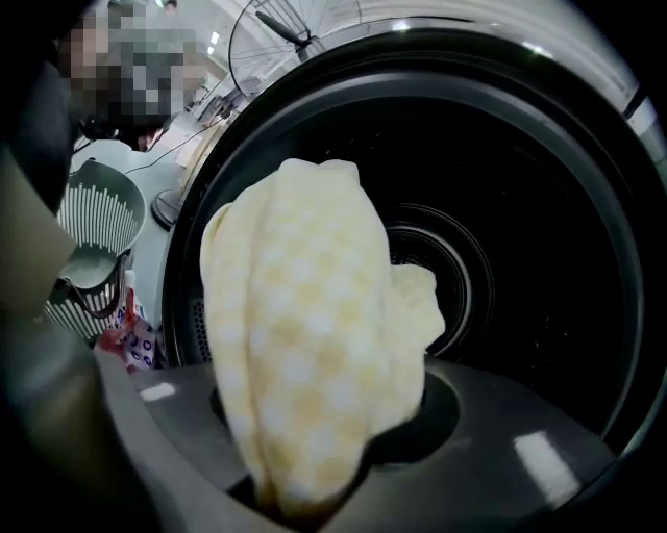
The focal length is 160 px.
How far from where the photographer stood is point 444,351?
0.370 meters

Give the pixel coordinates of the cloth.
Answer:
(301,345)

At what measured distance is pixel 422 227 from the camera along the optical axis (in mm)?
426

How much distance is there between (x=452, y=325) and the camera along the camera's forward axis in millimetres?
379

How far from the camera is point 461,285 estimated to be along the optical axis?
38.2 cm

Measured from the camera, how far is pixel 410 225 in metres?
0.439

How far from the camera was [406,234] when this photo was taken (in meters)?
0.449

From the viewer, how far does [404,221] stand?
1.443ft
